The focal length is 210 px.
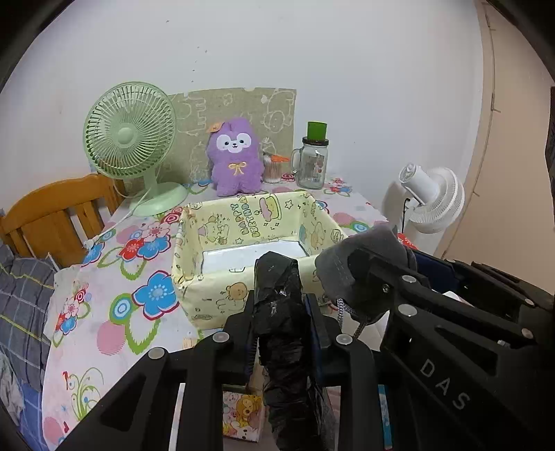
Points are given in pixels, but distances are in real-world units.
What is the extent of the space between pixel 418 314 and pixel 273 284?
0.199ft

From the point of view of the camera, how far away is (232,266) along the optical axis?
32.2 centimetres

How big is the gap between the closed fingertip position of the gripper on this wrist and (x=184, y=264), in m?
0.13

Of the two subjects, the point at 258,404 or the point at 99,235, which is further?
the point at 99,235

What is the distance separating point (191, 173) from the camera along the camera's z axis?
1.964 feet

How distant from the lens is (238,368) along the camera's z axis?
0.209 ft

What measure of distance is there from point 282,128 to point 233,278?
0.55 meters

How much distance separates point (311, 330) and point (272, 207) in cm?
26.1

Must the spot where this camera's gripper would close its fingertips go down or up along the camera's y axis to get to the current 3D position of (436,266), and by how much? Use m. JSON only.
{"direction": "up", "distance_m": 0.021}

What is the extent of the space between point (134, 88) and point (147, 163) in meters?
0.17

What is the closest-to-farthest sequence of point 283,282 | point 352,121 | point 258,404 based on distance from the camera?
point 283,282 → point 258,404 → point 352,121

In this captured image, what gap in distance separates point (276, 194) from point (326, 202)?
9.32 inches

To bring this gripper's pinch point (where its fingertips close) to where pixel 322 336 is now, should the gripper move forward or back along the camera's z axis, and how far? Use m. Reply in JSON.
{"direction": "back", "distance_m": 0.054}

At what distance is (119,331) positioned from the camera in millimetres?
215

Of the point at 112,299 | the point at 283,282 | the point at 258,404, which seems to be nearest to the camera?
the point at 283,282

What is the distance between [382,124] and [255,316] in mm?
819

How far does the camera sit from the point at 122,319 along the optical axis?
23.1cm

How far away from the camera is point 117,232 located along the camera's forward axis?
0.39 metres

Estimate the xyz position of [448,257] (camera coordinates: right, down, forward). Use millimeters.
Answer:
(1088, 95, 1060)

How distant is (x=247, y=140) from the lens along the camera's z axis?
1.674 ft

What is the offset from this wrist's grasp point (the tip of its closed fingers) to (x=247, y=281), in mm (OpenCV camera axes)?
(-30, 1, 62)

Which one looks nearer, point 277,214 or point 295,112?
point 277,214

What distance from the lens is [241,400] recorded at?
0.513ft

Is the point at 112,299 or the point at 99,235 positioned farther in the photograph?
the point at 99,235

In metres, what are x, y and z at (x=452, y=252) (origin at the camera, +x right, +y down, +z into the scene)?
(1.093, 0.064, 1.023)

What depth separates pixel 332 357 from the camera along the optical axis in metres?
0.07

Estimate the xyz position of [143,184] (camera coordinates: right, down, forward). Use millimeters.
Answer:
(-436, -187, 564)
